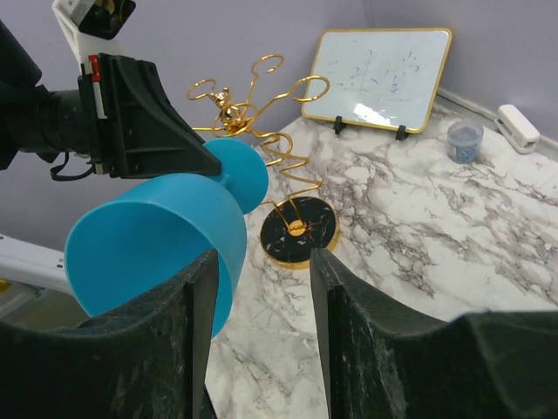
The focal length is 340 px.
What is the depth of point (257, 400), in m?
0.517
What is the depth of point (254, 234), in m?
0.709
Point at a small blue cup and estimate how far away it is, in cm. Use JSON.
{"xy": [138, 239], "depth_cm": 20.2}
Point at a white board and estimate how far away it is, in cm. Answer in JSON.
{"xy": [382, 72], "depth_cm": 73.5}
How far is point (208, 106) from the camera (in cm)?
78.7
